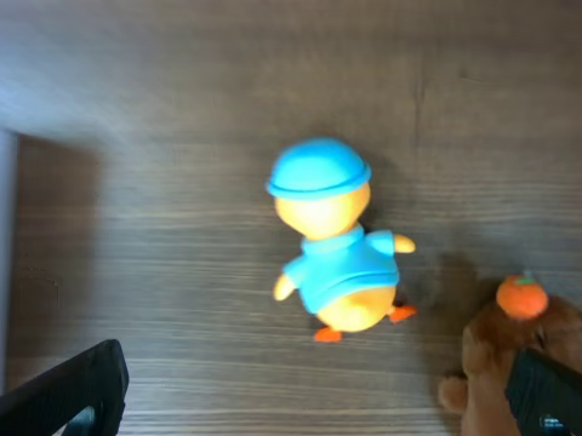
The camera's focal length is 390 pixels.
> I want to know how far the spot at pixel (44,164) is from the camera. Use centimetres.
25.1 centimetres
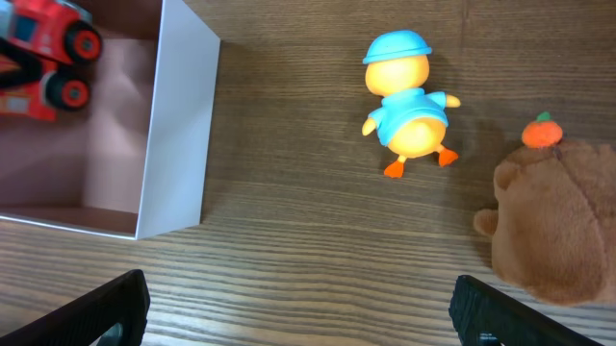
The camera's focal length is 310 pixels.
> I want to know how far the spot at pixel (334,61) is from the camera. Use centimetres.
29.4 centimetres
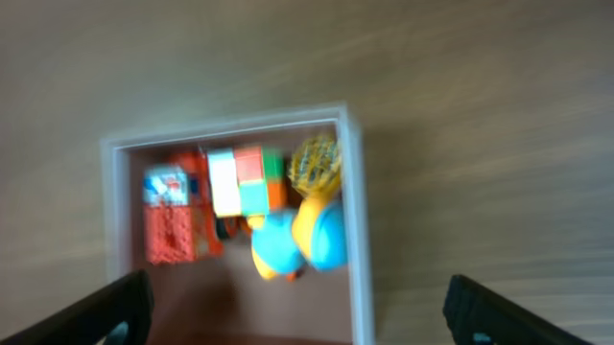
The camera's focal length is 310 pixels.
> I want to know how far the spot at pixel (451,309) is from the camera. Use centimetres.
9.2 centimetres
